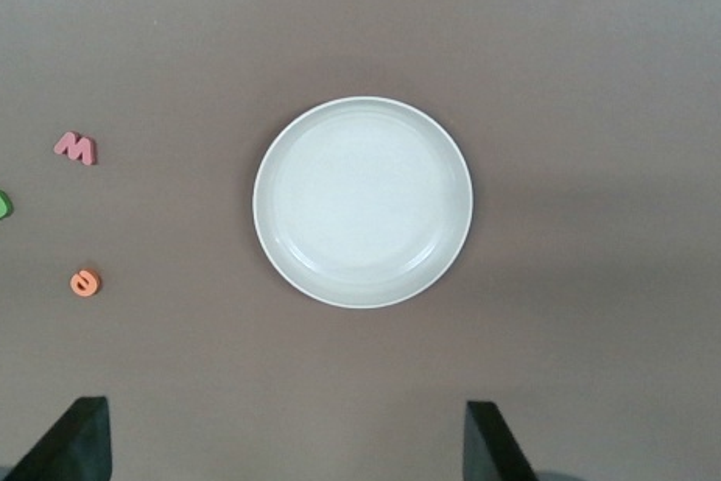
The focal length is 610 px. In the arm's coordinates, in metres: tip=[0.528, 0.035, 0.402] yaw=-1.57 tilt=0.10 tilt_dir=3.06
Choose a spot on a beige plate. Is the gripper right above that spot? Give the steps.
Beige plate: pixel (363, 203)
Spot straight below the gripper: (319, 165)
Error right in the picture ≈ 0.040 m
Error up in the picture ≈ -0.036 m
Picture right, in the arm's axes = (cos(yaw), sin(yaw)) = (cos(-1.57), sin(-1.57)) = (0.001, -1.000)
Picture up, in the arm's axes = (-sin(yaw), cos(yaw)) = (1.000, 0.001)
Move = error right · picture right + error up · picture up = 0.040 · (0.001, -1.000) + (-0.036) · (1.000, 0.001) = (-0.036, -0.040) m
New position = tip + move = (0.528, 0.035) + (-0.036, -0.040) = (0.492, -0.005) m
Length of the move = √((-0.036)² + (-0.040)²) = 0.054 m
Lined up (within 0.02 m)? 0.054 ≥ 0.02, so no
